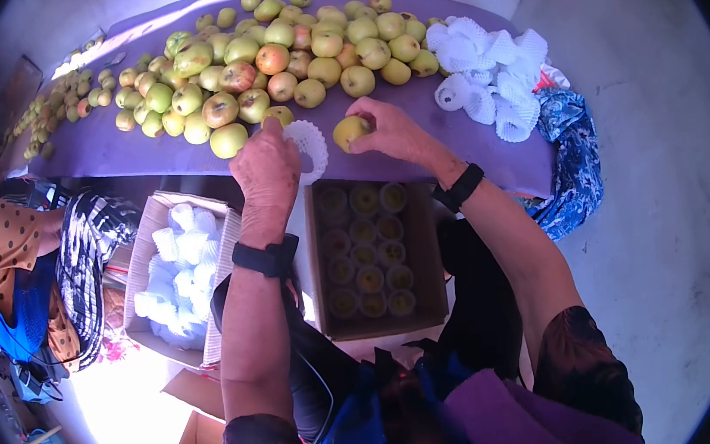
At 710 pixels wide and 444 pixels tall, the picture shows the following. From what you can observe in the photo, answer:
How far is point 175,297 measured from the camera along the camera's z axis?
0.555 meters

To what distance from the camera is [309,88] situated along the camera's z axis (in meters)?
0.418

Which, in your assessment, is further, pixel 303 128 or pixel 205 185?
pixel 205 185

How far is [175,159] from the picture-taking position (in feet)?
1.364

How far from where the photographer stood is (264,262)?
268mm

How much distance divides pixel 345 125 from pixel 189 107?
292 millimetres

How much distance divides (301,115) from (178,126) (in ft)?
0.803

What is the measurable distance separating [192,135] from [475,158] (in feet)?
1.716

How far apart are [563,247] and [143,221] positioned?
117.7cm

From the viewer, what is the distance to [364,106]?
13.82 inches

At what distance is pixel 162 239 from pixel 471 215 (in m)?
0.714

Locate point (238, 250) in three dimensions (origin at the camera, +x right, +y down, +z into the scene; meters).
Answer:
(-0.129, 0.032, 0.275)

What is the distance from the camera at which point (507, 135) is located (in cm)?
46.9

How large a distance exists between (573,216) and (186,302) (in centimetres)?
97.3

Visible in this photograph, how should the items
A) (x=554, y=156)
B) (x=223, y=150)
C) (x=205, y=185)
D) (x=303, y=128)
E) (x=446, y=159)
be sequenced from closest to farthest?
(x=446, y=159)
(x=303, y=128)
(x=223, y=150)
(x=554, y=156)
(x=205, y=185)

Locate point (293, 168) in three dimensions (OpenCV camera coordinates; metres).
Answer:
(-0.070, -0.061, 0.293)

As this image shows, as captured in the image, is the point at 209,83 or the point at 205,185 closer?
the point at 209,83

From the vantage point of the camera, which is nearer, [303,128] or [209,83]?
[303,128]

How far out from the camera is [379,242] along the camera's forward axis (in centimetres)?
79.3

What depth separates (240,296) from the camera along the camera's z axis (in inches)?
10.21

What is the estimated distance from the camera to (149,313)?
489mm

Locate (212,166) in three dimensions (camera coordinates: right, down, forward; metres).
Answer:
(-0.253, -0.097, 0.416)

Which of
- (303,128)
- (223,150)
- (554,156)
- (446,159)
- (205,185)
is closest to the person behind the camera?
(446,159)
